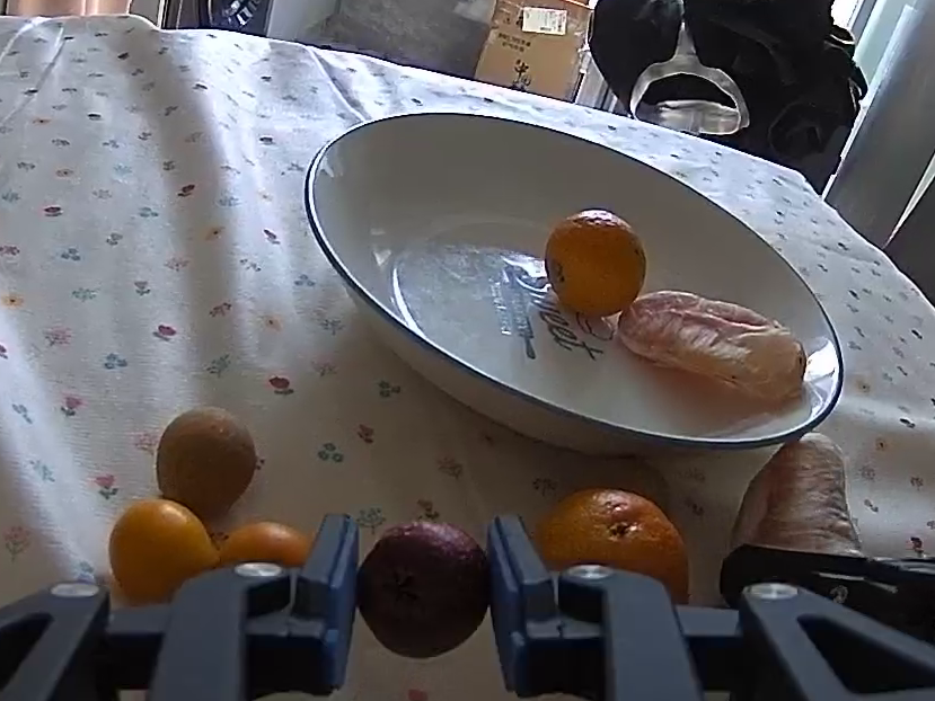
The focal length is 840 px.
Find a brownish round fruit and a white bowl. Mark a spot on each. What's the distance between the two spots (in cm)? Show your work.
Brownish round fruit: at (421, 588), depth ≈ 12.7 cm
White bowl: at (433, 212), depth ≈ 33.5 cm
Offset in the image plane ≈ 8.9 cm
Depth offset = 33.5 − 12.7 = 20.8 cm
Straight-line distance = √(offset in the image plane² + depth offset²) = √(8.9² + 20.8²) = 22.6 cm
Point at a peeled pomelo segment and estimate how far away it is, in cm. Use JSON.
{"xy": [733, 344], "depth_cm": 28.4}
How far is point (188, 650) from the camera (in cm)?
7.9
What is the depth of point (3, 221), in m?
0.28
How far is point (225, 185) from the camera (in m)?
0.32
